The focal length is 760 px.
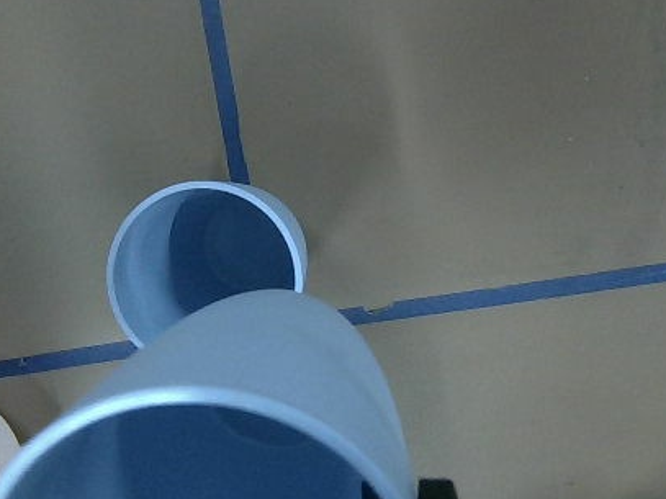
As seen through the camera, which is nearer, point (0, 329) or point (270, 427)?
point (270, 427)

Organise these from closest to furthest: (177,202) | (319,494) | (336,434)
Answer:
(336,434)
(319,494)
(177,202)

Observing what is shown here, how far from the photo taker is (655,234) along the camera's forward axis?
389mm

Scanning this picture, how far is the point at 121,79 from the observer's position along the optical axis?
40.2 centimetres

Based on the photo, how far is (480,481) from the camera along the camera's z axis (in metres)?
0.416

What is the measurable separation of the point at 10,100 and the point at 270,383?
0.333 metres

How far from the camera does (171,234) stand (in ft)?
1.187

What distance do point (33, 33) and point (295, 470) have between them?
0.944ft

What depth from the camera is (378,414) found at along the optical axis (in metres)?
0.164

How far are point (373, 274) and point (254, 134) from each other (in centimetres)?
9.7

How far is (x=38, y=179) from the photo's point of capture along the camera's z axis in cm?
41.4

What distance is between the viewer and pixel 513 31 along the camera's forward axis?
38.1 centimetres

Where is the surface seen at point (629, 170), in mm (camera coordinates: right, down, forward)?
(151, -40, 386)

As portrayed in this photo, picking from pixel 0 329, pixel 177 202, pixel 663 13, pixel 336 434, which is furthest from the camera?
pixel 0 329

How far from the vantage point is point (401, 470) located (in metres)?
0.151

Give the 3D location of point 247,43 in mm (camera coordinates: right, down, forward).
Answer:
(-44, -106, 393)

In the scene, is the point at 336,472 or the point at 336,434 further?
the point at 336,472

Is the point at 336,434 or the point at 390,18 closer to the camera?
the point at 336,434

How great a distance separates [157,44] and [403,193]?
5.86 inches

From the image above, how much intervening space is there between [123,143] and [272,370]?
294 mm

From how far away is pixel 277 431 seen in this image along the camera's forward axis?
9.57 inches

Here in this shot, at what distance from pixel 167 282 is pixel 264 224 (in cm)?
6.7

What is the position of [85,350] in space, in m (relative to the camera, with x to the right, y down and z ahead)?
(-0.137, 0.056, 0.425)
